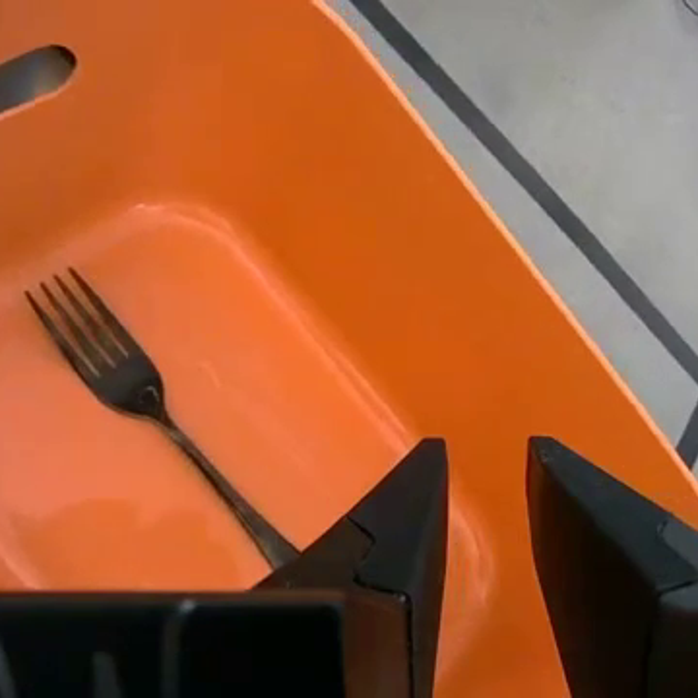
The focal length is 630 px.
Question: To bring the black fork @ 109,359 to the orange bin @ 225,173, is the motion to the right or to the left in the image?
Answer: right

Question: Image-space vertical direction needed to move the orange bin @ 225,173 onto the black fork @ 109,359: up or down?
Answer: down

